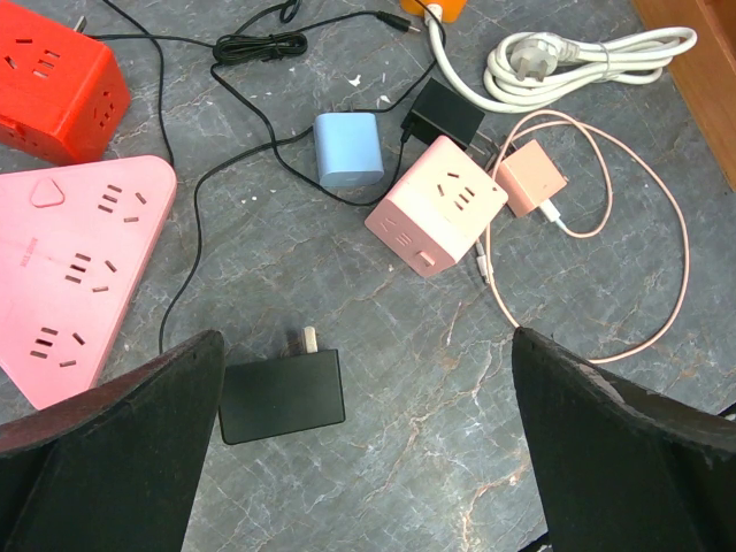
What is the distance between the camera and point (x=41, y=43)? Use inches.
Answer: 10.1
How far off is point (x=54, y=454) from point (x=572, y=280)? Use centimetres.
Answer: 37.3
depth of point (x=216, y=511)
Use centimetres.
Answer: 29.3
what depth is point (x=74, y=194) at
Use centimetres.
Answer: 26.7
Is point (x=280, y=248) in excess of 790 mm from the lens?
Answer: no
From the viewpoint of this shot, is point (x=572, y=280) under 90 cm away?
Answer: yes
